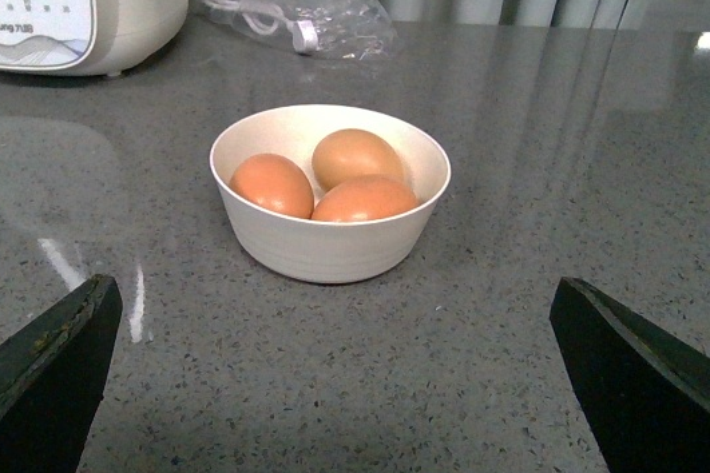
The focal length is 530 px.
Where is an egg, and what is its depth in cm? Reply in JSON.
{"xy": [269, 179], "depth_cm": 25.6}
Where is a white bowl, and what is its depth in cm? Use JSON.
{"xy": [310, 251], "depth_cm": 23.0}
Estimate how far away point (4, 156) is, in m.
0.35
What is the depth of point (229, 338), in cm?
22.4
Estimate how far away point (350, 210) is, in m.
0.24
